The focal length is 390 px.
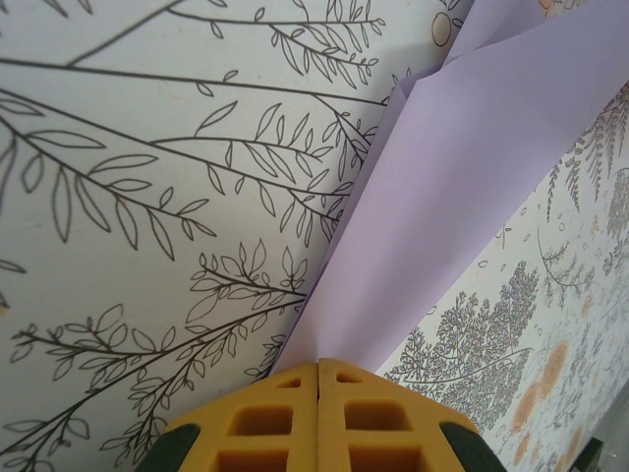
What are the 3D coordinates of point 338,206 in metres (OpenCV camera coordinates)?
(0.006, -0.007, 0.088)

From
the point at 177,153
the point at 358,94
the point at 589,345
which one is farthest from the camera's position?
the point at 589,345

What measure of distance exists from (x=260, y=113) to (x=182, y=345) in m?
0.045

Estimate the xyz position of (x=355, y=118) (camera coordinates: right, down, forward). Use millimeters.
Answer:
(10, -26, 86)

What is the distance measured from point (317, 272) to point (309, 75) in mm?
42

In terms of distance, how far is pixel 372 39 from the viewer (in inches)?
3.29

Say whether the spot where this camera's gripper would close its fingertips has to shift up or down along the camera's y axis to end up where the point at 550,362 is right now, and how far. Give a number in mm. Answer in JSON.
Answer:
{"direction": "down", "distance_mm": 44}

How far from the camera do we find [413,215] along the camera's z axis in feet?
0.323

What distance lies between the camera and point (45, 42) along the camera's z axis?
4.8 cm

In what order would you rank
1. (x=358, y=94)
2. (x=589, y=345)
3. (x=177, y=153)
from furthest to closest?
1. (x=589, y=345)
2. (x=358, y=94)
3. (x=177, y=153)

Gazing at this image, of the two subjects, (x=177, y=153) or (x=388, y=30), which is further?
(x=388, y=30)

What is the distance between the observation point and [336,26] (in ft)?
0.251

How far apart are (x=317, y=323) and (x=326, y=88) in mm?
51

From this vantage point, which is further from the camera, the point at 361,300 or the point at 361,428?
the point at 361,300

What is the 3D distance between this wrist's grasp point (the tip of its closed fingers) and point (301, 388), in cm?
1.9

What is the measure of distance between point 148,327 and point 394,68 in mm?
76

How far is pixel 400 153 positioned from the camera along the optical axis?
0.296 ft

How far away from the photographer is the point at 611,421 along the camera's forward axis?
1.585 feet

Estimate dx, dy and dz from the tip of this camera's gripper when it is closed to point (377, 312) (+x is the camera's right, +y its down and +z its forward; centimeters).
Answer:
(1.6, -1.5, 0.7)

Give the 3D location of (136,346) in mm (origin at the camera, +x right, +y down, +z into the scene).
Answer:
(-29, 19, 65)

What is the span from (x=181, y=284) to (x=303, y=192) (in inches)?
1.20

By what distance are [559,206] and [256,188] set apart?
171 millimetres

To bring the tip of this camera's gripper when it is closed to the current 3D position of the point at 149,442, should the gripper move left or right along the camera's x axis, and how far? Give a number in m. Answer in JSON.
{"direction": "left", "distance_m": 0.032}

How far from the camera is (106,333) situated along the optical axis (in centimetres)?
6.1

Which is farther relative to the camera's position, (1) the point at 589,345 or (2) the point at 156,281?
(1) the point at 589,345

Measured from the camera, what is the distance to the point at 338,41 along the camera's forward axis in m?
0.078

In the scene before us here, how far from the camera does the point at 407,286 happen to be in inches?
4.14
